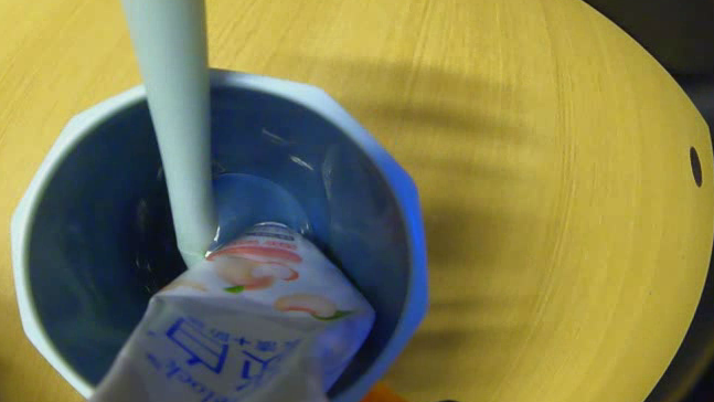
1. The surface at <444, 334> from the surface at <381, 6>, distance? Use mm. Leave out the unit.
261
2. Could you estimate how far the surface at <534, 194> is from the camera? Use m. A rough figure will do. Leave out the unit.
0.23
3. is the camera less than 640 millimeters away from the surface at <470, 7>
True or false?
True.
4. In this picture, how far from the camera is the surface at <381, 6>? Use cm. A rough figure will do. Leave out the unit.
24
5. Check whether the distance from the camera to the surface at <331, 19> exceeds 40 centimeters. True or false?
False.
